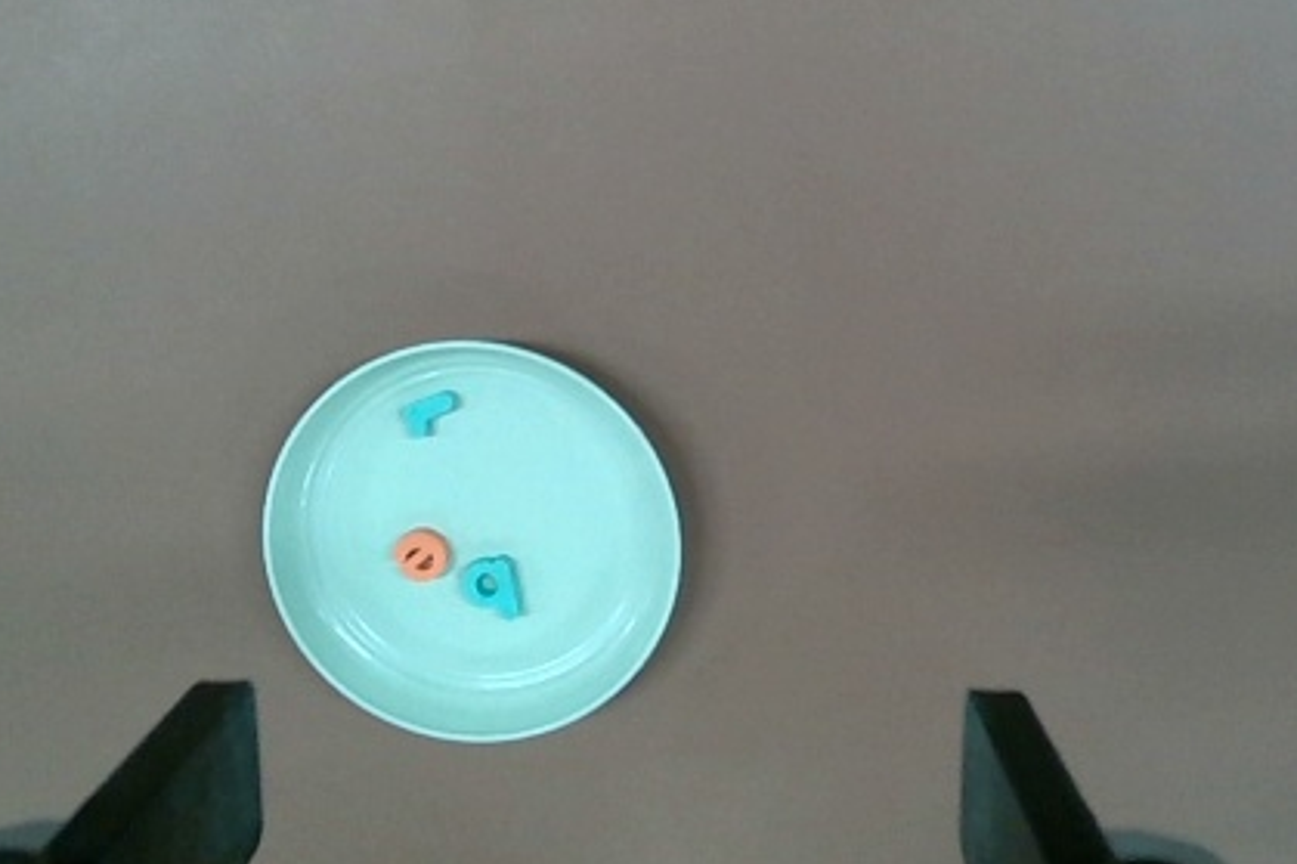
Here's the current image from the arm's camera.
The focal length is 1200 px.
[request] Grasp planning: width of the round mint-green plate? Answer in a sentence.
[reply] The estimated width of the round mint-green plate is 7.8 in.
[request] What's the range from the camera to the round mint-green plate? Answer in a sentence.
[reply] The scene depth at the round mint-green plate is 22.7 in.
